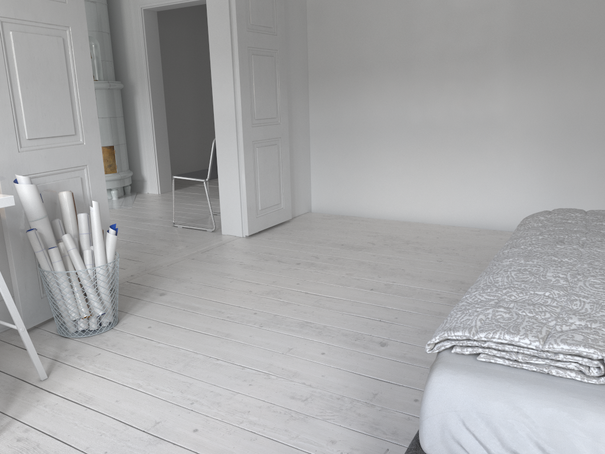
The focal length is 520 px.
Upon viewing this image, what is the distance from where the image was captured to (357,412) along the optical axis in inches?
73.6

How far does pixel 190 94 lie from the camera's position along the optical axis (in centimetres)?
788

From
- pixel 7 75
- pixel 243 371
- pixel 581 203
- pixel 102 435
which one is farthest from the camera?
pixel 581 203

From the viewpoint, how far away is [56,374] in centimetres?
220

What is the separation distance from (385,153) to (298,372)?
9.66 ft

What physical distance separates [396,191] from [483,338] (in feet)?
12.0

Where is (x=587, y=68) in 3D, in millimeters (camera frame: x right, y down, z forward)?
(2053, -1129, 3773)

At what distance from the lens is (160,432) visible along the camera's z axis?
1790 mm

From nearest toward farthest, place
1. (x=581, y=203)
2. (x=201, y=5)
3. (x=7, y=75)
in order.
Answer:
(x=7, y=75), (x=581, y=203), (x=201, y=5)

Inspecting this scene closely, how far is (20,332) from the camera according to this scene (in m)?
2.05

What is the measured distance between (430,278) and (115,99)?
440 centimetres

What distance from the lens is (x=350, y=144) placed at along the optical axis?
486cm

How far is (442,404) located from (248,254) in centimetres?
281

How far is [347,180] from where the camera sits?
4.96m

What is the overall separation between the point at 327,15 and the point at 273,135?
125 centimetres

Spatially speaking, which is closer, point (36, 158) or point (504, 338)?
point (504, 338)

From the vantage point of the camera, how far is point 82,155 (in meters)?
2.85

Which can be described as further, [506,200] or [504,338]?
[506,200]

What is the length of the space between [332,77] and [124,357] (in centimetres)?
333

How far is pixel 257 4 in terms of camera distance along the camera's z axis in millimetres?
4067

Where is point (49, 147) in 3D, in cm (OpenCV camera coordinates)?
(-128, -39, 265)

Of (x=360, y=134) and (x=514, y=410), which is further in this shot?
(x=360, y=134)

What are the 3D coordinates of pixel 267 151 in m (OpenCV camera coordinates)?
(-0.29, -0.61, 4.37)
